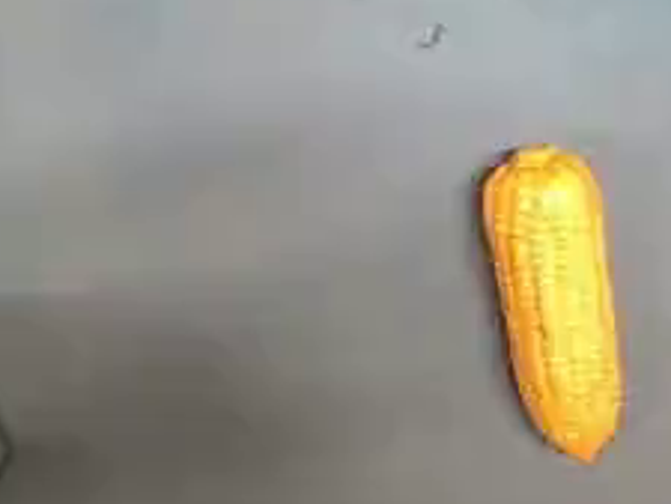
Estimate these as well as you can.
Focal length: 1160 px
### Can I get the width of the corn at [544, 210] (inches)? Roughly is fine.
2 inches

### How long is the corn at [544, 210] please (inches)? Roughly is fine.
5 inches

